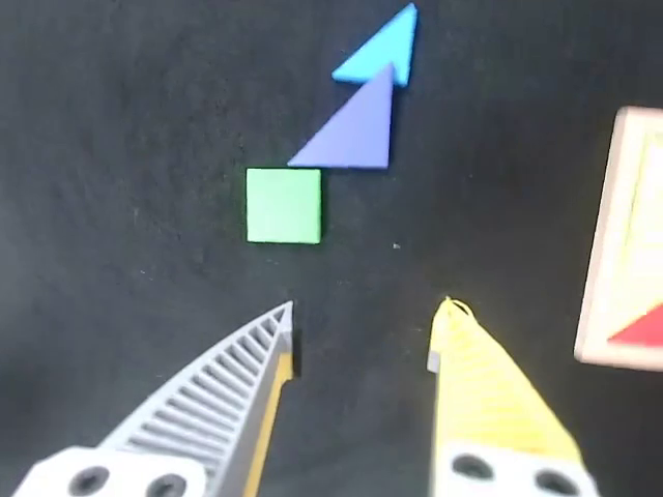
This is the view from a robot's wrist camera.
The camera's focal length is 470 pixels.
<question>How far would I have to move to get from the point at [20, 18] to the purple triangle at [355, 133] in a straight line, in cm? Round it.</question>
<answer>18 cm</answer>
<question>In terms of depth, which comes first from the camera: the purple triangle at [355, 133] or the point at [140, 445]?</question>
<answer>The point at [140, 445]</answer>
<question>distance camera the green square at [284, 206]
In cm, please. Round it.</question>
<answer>22 cm</answer>
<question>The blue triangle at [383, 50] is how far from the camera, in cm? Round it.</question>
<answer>22 cm</answer>
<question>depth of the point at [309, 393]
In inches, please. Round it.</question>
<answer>10 in</answer>
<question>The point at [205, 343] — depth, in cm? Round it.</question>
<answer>25 cm</answer>
